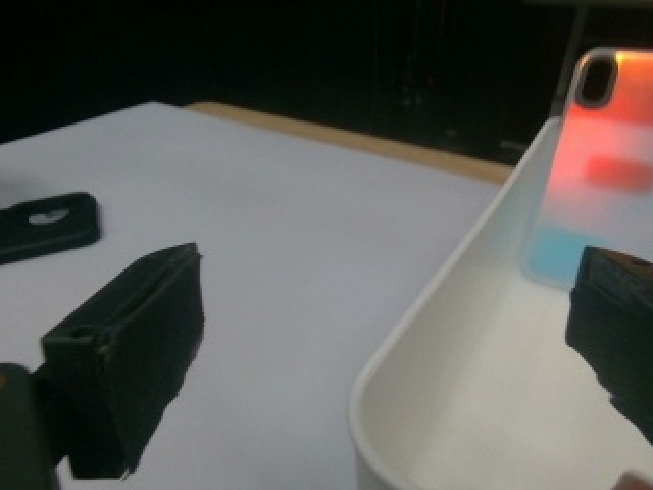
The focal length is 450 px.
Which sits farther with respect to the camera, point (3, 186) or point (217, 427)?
point (3, 186)

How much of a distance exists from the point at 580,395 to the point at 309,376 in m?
0.135

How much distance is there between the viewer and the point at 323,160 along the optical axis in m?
0.474

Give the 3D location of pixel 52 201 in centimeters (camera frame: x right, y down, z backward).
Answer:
(-23.2, -3.7, -38.0)

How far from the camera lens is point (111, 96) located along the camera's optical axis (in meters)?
1.204

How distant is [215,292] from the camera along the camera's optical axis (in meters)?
0.291

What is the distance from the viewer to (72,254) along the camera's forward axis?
33.3cm

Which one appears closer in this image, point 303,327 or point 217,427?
point 217,427

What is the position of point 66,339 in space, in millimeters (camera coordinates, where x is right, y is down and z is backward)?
(-36, 13, -62)

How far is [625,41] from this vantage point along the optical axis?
4.524ft

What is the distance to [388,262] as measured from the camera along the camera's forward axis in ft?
1.034

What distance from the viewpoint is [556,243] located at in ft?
0.914

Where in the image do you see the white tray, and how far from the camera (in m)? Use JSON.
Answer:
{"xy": [388, 376], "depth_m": 0.124}

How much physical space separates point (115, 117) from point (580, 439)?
63.9 cm

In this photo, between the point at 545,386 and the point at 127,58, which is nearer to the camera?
the point at 545,386

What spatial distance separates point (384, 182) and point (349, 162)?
0.197 ft

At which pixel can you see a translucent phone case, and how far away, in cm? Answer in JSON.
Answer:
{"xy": [637, 154], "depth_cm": 25.4}

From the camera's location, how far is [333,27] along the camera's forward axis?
4.709 ft

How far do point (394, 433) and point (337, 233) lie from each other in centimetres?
21.0
